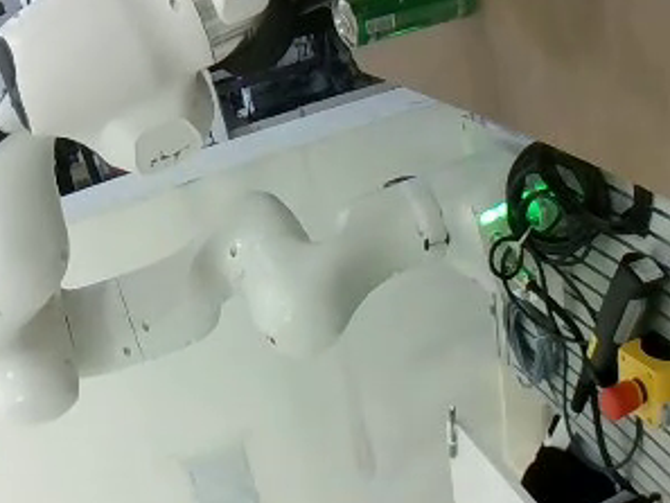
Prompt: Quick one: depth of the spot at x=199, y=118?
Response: 0.53 metres

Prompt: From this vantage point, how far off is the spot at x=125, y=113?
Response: 0.50 metres

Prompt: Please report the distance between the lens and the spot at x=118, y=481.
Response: 2.08 metres

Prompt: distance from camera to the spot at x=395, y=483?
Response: 2.38 metres

